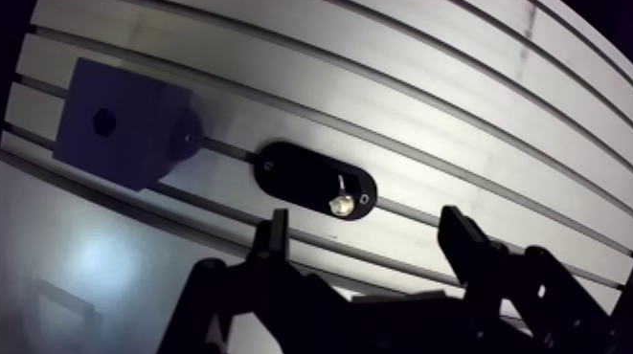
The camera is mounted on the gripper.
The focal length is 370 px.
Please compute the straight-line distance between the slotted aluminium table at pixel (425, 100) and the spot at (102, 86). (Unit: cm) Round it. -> 26
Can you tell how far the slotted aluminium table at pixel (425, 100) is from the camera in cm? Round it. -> 31
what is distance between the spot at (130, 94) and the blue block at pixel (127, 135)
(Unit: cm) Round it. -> 3
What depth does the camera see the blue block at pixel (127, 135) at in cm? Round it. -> 22
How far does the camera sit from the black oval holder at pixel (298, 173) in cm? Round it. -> 29
